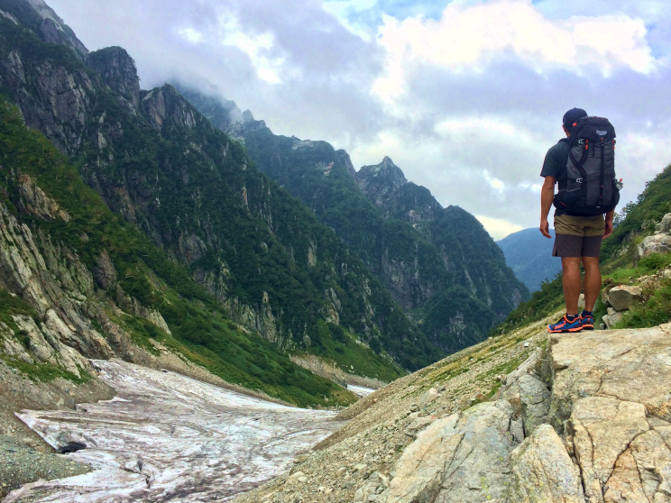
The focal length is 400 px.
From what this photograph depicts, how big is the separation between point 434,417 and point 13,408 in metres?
29.5

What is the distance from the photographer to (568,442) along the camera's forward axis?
5638 mm

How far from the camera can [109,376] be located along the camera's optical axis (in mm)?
49566

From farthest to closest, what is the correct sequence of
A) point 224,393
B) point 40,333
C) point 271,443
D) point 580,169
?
1. point 224,393
2. point 40,333
3. point 271,443
4. point 580,169

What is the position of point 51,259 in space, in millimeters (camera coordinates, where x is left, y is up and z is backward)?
(49858, -1308, -71618)

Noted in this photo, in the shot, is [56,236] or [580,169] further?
[56,236]

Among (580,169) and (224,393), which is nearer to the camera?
(580,169)

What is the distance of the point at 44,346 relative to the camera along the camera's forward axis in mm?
39019

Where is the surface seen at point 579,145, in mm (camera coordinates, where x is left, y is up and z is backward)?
(-5100, 2215, -8240)

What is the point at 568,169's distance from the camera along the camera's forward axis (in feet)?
27.4

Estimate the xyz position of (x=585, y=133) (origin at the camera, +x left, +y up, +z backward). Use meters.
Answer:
(-5.20, 2.45, -8.19)

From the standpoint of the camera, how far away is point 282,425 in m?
38.9

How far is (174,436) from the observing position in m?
31.6

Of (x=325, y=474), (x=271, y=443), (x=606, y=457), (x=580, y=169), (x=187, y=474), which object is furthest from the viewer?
(x=271, y=443)

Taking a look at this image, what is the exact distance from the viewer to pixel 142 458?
2570 centimetres

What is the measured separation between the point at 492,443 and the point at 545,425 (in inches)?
59.0

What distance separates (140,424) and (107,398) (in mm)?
9763

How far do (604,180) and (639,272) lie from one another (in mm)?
4633

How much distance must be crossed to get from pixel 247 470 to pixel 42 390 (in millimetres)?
19820

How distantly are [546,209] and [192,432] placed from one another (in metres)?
33.8

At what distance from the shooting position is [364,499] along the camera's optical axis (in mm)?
8146

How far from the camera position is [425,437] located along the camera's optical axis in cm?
877

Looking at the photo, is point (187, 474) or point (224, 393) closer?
point (187, 474)
